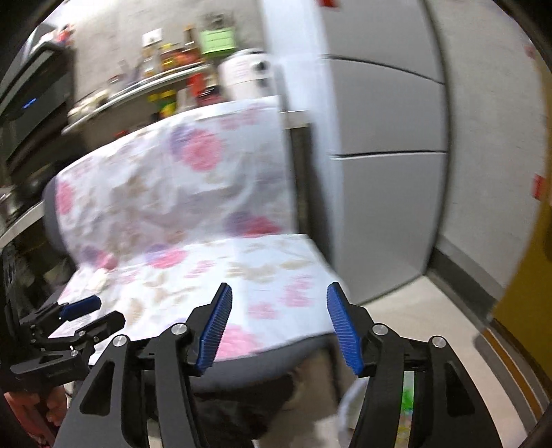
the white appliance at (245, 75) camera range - 60.8 centimetres
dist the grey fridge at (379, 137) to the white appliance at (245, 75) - 51.9 centimetres
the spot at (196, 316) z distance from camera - 8.6 centimetres
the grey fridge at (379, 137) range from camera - 49.2 centimetres
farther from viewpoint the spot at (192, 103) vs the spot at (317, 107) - The spot at (192, 103)
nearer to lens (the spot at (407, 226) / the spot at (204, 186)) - The spot at (204, 186)
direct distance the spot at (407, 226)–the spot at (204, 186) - 68.6 centimetres
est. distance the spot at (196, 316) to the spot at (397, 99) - 67.2 centimetres
